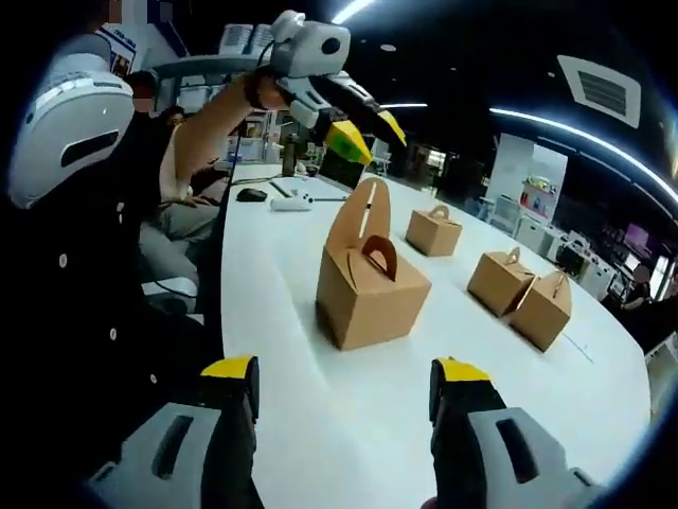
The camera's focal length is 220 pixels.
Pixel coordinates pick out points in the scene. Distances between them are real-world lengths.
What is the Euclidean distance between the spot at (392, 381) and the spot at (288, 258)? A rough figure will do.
27 cm

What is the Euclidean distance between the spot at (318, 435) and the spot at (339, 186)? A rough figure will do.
86 cm

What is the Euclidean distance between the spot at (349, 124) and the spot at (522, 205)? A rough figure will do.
407 cm

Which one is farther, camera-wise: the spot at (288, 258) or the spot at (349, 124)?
the spot at (288, 258)

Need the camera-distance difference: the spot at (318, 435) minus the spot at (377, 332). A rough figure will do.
-9 cm

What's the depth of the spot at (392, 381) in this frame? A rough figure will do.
21 cm

